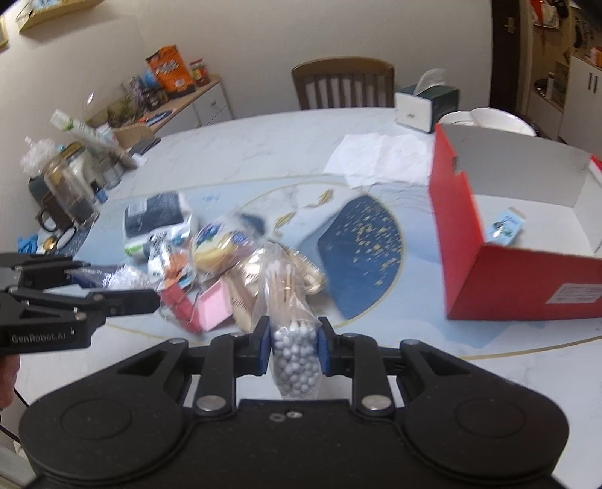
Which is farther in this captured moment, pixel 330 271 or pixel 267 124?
pixel 267 124

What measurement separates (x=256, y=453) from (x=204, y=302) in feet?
0.915

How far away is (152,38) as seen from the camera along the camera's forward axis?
94.5cm

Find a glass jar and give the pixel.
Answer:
[69,192]

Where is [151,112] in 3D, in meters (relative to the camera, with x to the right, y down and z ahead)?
(-0.622, -0.622, 0.975)

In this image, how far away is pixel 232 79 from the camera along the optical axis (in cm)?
113.3

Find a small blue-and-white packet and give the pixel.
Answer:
(505, 225)

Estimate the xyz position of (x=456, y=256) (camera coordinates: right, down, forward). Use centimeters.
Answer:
(14.7, -0.1, 22.6)

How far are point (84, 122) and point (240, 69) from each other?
744mm

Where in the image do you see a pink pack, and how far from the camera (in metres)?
(214, 310), 0.294 metres

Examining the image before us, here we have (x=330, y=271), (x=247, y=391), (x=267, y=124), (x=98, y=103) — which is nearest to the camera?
(x=247, y=391)

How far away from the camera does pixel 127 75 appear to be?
2.963 ft

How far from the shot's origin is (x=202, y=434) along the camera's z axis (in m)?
0.046

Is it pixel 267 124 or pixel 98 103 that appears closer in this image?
pixel 267 124

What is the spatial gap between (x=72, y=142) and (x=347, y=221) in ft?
2.773

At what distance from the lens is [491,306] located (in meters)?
0.209

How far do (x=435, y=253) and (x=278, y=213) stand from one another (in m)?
0.216

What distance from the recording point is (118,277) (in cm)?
18.5

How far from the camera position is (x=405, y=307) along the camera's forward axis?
0.859 ft

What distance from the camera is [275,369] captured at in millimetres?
126
